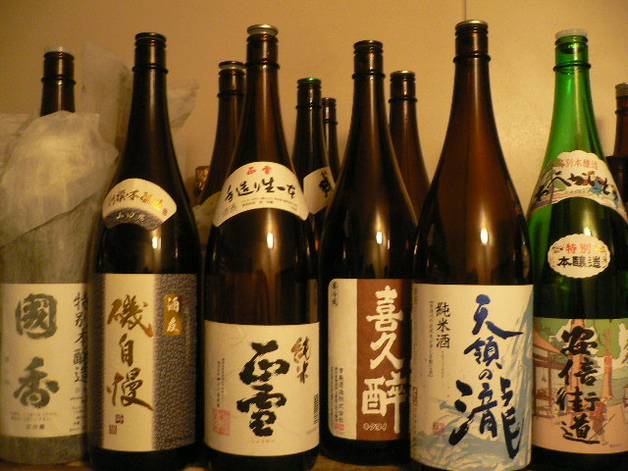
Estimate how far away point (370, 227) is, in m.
0.57
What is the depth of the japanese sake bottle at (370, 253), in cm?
62.6
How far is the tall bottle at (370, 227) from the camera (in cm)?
62.6
